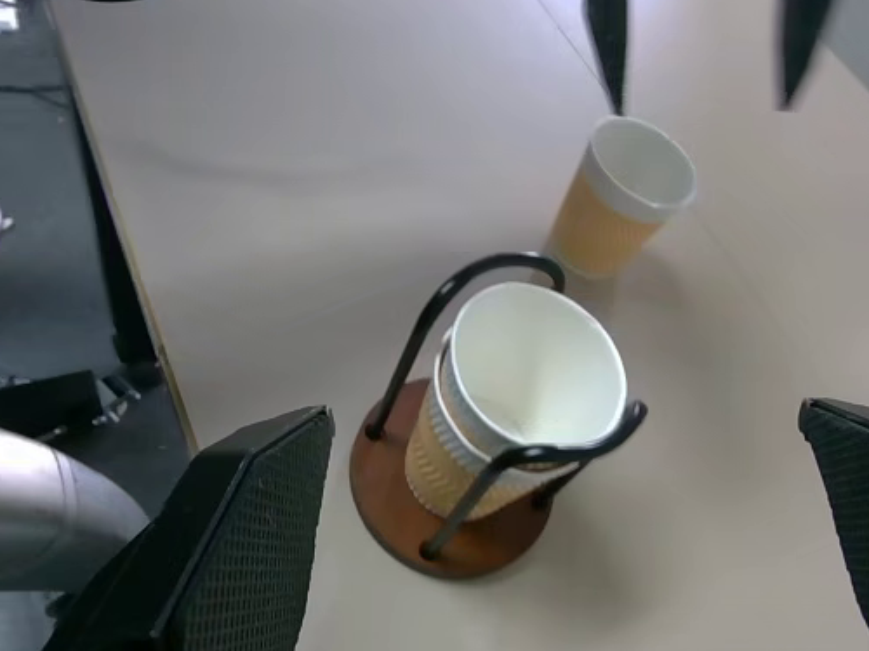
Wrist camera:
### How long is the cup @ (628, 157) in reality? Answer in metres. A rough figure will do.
0.10

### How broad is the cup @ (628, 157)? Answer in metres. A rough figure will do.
0.06

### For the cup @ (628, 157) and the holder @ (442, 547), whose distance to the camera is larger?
cup

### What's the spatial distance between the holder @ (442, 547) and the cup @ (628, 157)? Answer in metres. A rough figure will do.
0.26

